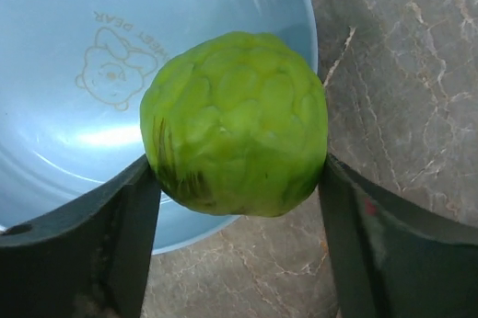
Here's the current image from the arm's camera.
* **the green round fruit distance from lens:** 112 millimetres
